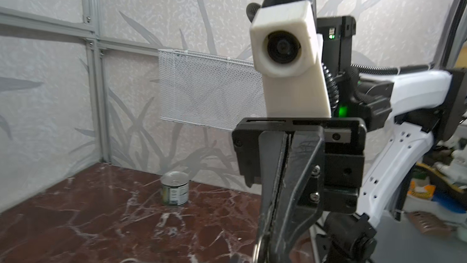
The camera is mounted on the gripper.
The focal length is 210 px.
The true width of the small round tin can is 6.7 centimeters.
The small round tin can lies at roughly 58.8 centimeters from the camera.
